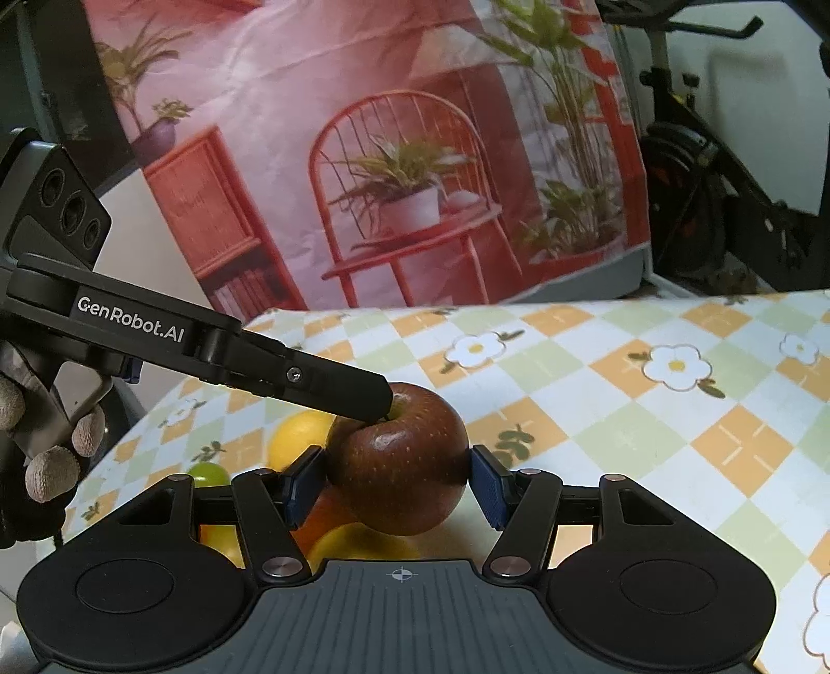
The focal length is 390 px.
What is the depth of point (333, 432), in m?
0.140
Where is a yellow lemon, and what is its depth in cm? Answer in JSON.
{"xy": [350, 541], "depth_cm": 16.1}
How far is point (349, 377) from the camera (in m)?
0.133
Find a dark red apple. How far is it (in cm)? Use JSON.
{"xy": [402, 471], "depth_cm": 12.3}
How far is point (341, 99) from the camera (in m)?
0.683
